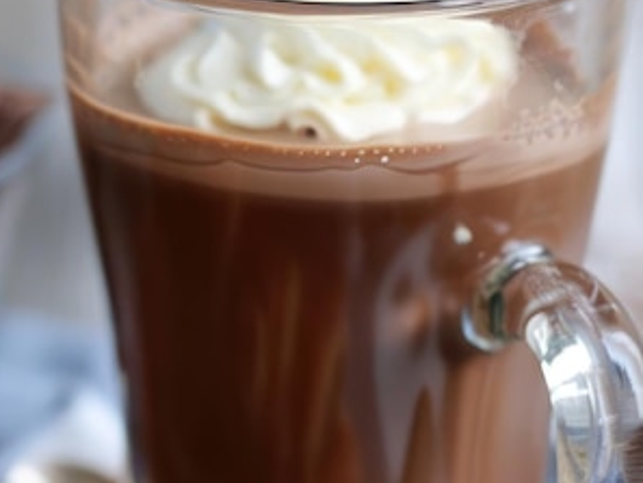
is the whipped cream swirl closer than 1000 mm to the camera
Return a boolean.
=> True
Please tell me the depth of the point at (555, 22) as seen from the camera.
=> Roughly 431 mm
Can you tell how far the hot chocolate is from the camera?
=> Roughly 453 mm
